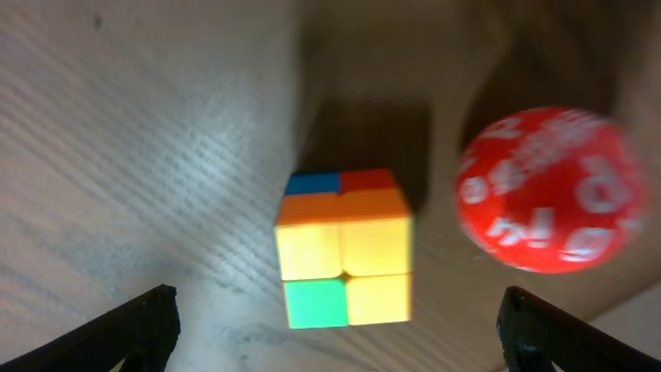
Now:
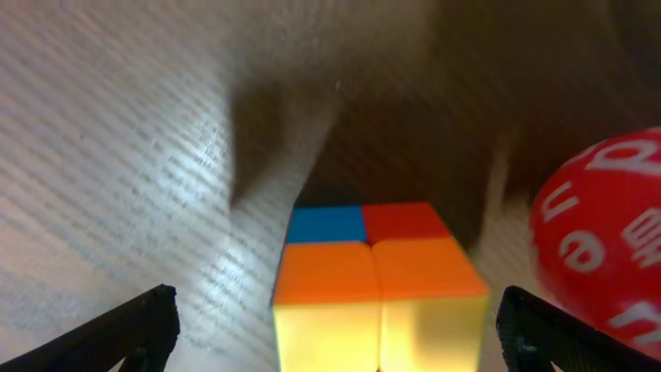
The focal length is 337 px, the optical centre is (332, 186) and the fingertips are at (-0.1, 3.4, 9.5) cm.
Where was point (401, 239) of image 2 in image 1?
[362, 190]
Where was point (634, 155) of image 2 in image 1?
[504, 127]
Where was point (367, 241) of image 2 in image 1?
[339, 192]
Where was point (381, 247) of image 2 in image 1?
[347, 195]
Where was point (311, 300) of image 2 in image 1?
[298, 222]
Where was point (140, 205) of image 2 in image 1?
[180, 177]
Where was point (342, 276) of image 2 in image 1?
[318, 210]
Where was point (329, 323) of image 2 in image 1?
[310, 237]
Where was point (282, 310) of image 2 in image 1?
[281, 229]
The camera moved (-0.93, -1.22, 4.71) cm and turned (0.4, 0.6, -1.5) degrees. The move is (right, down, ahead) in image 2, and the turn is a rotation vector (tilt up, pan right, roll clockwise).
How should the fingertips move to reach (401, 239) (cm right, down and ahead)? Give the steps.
Same point in image 1: (362, 190)
Lens distortion: small
Without the rotation = (362, 190) rotated by (-0.4, -0.6, 1.5) degrees = (358, 193)
Parallax in y = 193 - 239 = -46 px
Pixels from centre = 193 - 186 = 7 px
Depth = (focal length · move down - pixels from centre · move ahead) / parallax = (337 · (-1.22) - 7 · 4.71) / (-46) = (-411.14 - 32.97) / (-46) = -444.11 / (-46) = 9.7 cm
Right of the camera = (x - centre x) · depth / focal length = (401 - 332) · 9.7 / 337 = 2.0 cm
Down from the camera = (y - centre y) · depth / focal length = (239 - 186) · 9.7 / 337 = 1.5 cm
Offset = (right, down, depth) - fingertips = (2.0, 1.5, 9.7) - (-0.1, 3.4, 9.5) = (2.1, -1.9, 0.2) cm
Between the fingers? maybe
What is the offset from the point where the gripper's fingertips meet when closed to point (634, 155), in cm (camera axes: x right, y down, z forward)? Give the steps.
Same point in image 1: (504, 127)
Lens distortion: small
Without the rotation = (504, 127) rotated by (-0.4, -0.6, 1.5) degrees = (501, 134)
Parallax in x = 501 - 634 = -133 px
Pixels from centre = 501 - 332 = 169 px
Depth = (focal length · move right - pixels from centre · move ahead) / parallax = (337 · (-0.93) - 169 · 4.71) / (-133) = (-313.41 - 795.99) / (-133) = -1109.4 / (-133) = 8.3 cm
Right of the camera = (x - centre x) · depth / focal length = (634 - 332) · 8.3 / 337 = 7.4 cm
Down from the camera = (y - centre y) · depth / focal length = (155 - 186) · 8.3 / 337 = -0.8 cm
Offset = (right, down, depth) - fingertips = (7.4, -0.8, 8.3) - (-0.1, 3.4, 9.5) = (7.5, -4.2, -1.2) cm
Between the fingers? no
